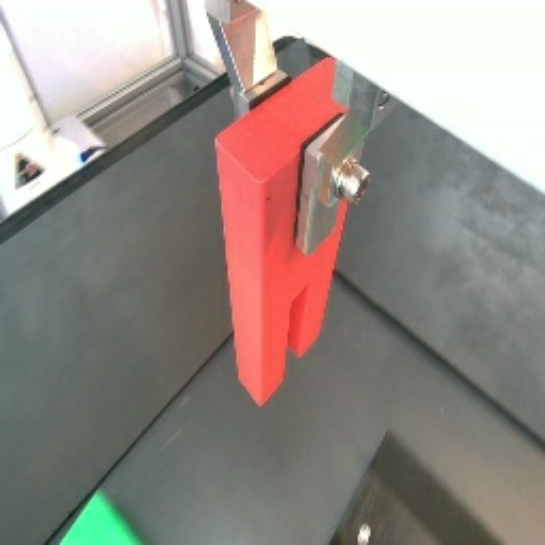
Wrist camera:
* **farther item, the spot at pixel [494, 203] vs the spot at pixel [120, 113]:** the spot at pixel [120, 113]
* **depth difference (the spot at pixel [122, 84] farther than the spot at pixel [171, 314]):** 48 cm
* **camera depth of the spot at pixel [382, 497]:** 35 cm
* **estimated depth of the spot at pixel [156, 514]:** 35 cm
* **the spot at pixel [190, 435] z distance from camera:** 39 cm
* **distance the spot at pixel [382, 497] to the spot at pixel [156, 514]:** 24 cm
